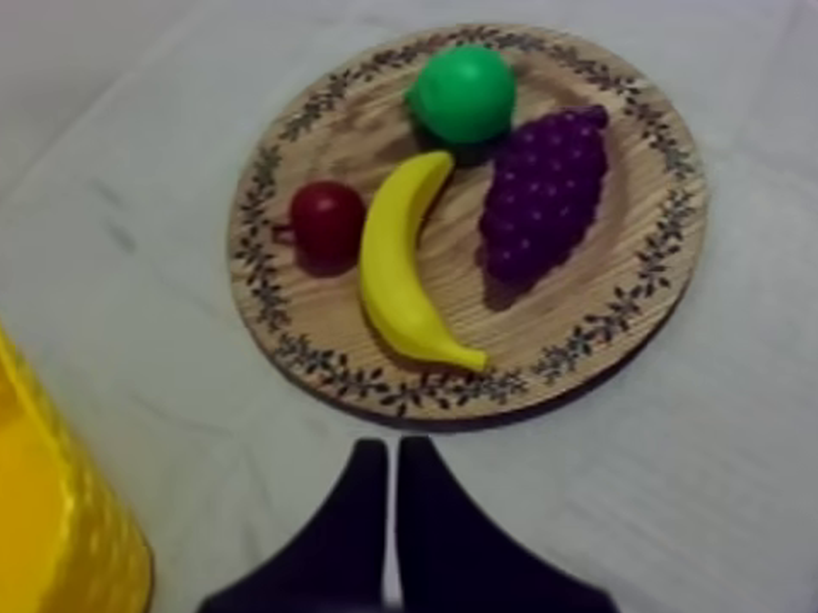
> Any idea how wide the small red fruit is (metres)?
0.045
